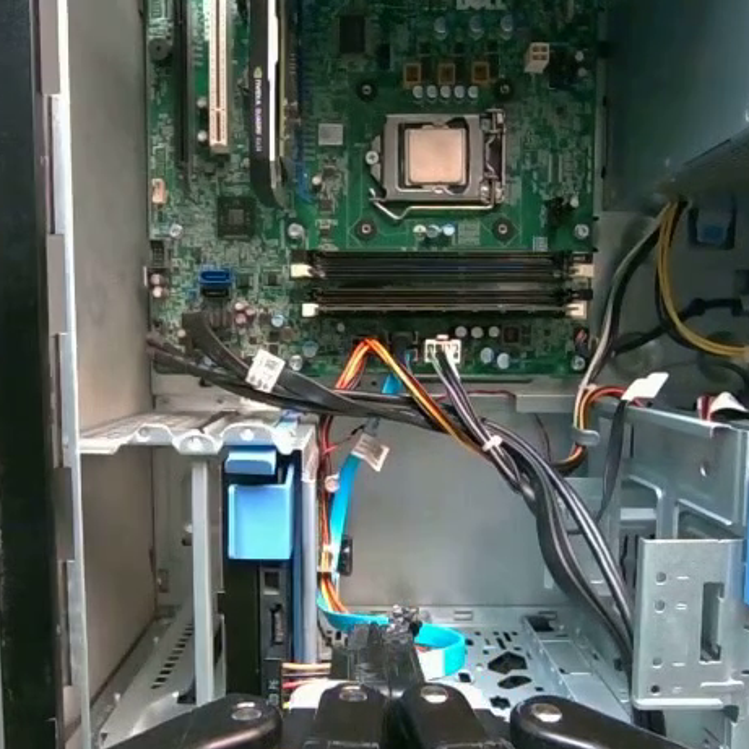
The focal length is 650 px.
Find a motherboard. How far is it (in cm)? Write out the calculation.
Location: (371, 166)
Opposite edges: (150, 186), (592, 189)
Size in the image = √((592 - 150)² + (189 - 186)²) = 442 px
True size ≈ 24.2 cm
Distance = focal length × true size / size in the image = 650 × 24.2 / 442 = 35.6 cm
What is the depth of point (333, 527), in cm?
31.5
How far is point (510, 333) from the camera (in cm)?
35.0
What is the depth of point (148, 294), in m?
0.358
